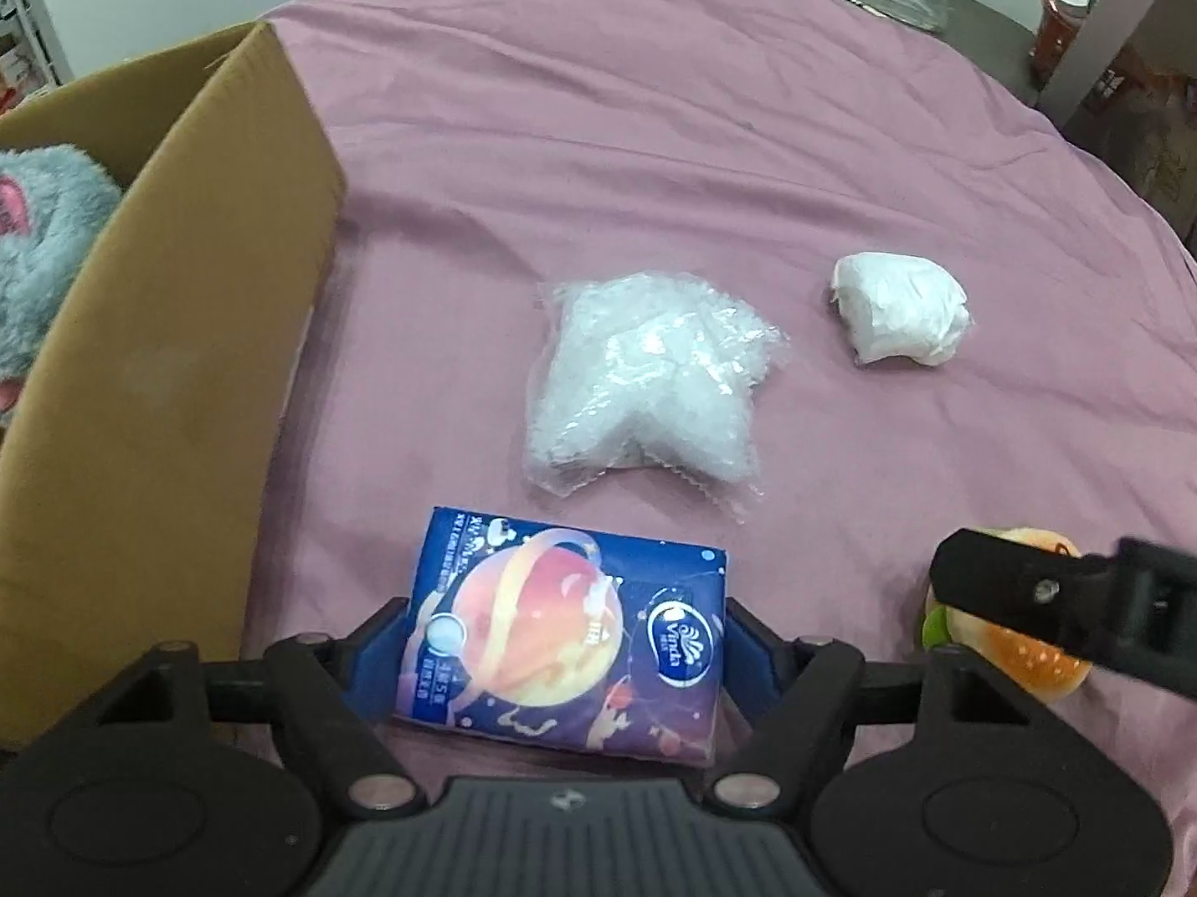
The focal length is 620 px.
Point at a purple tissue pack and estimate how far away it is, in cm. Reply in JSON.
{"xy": [560, 637], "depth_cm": 11.7}
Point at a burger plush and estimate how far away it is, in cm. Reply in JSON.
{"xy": [1034, 663], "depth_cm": 11.5}
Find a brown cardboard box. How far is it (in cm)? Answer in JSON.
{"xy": [118, 516], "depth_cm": 9.1}
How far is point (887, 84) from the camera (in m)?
0.284
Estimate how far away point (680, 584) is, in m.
0.123
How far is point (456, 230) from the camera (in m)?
0.205
